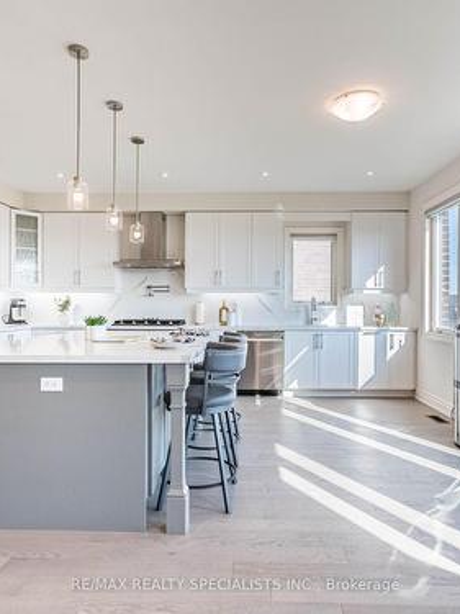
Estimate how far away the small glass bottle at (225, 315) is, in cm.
593.4
